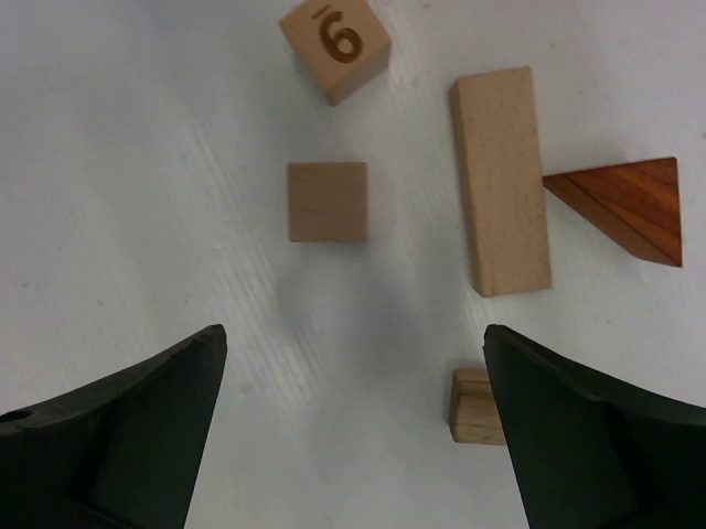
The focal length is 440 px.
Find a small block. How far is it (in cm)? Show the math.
Pixel: (477, 406)
Edges: (477, 366), (477, 443)
Size in the image = 443 - 366 = 77 px
True size ≈ 3.4 cm
Distance = focal length · true size / size in the image = 440 · 3.4 / 77 = 19.4 cm
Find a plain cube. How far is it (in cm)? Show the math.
Pixel: (327, 201)
Edges: (288, 202), (367, 202)
Size in the image = 367 - 288 = 79 px
True size ≈ 3.0 cm
Distance = focal length · true size / size in the image = 440 · 3.0 / 79 = 16.7 cm
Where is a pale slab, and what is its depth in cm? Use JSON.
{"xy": [499, 182], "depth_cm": 17.5}
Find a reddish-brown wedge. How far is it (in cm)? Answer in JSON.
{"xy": [618, 207], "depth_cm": 16.1}
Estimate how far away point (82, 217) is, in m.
0.195
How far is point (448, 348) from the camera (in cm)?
20.0
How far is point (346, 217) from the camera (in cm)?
16.4
